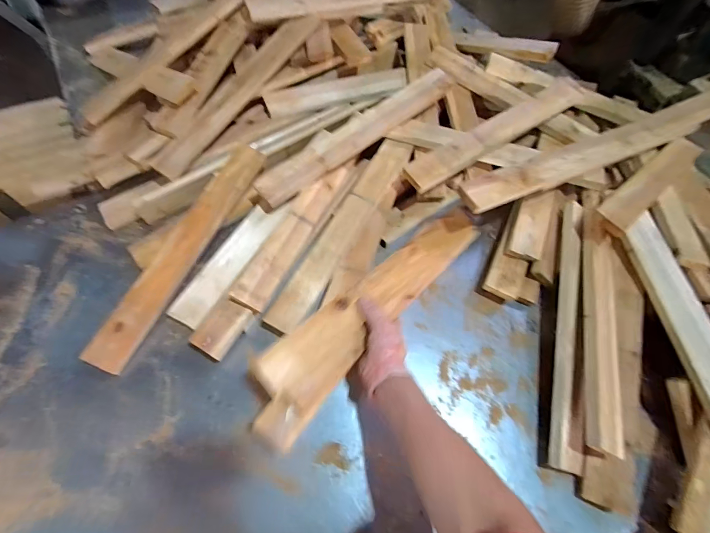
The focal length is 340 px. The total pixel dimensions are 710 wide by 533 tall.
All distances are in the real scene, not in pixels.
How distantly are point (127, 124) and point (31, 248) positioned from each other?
1.071 feet

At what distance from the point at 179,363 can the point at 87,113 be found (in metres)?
0.584

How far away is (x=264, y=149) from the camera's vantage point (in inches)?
29.85

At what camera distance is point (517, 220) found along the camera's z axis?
70.2cm

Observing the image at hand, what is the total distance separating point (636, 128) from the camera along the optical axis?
75.6cm

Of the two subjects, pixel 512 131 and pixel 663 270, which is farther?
pixel 512 131

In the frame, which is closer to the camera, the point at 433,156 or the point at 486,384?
the point at 486,384

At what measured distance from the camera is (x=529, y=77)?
0.846 metres

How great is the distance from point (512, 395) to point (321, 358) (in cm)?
34.7

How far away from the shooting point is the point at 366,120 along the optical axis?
0.719 metres

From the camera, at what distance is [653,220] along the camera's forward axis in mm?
669

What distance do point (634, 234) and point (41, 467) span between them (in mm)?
1086

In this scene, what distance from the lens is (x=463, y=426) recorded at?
0.560m

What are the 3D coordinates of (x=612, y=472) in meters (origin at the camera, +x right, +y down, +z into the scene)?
(0.383, 0.307, 0.507)

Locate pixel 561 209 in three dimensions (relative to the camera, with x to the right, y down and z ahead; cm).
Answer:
(43.6, -12.1, 71.9)

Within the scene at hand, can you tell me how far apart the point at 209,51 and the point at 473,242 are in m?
0.729

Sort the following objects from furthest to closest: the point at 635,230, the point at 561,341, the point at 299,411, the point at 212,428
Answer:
1. the point at 635,230
2. the point at 561,341
3. the point at 212,428
4. the point at 299,411

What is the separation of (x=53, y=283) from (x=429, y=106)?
33.77 inches

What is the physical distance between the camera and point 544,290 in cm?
67.4

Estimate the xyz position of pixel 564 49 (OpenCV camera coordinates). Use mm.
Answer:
(905, -940, 1474)

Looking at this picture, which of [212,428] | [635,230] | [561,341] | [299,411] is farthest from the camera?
[635,230]

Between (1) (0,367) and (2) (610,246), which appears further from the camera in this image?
(2) (610,246)

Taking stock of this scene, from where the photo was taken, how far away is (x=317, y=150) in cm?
70.1
